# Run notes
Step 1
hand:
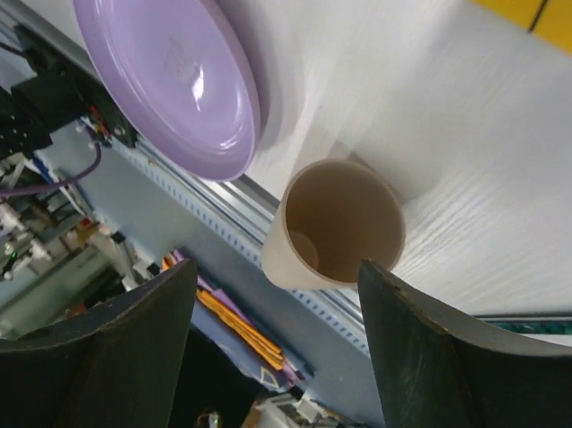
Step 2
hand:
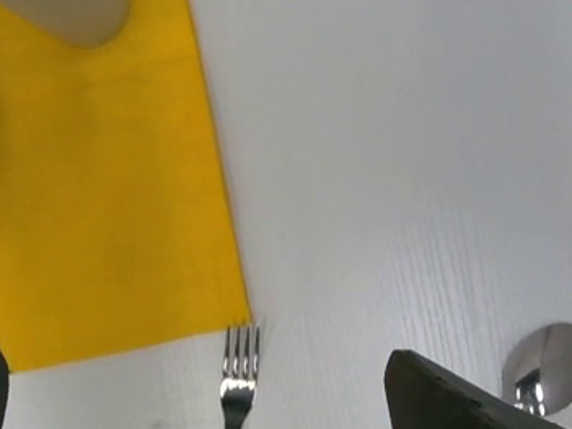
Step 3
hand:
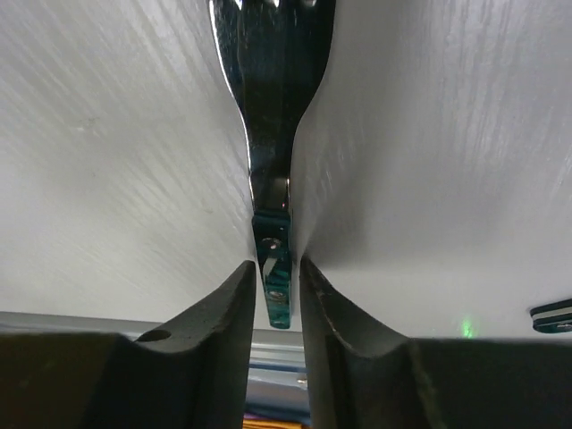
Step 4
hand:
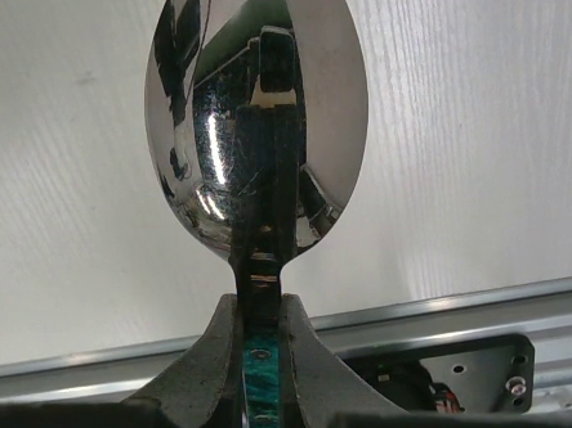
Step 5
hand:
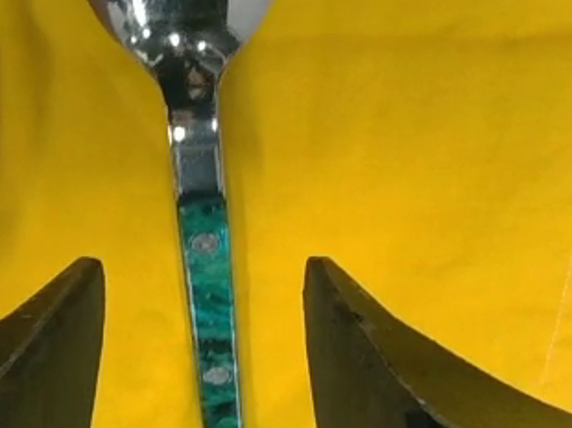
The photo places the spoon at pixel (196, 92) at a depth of 15.6 cm.
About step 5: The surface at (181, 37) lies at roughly 14.8 cm from the camera.
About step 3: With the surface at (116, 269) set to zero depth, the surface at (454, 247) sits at -6.5 cm.
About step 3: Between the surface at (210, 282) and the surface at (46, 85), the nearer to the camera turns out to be the surface at (46, 85).
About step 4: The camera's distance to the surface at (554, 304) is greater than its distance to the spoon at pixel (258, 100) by 20.7 cm.
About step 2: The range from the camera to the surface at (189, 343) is 43.7 cm.
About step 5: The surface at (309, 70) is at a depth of 16.2 cm.
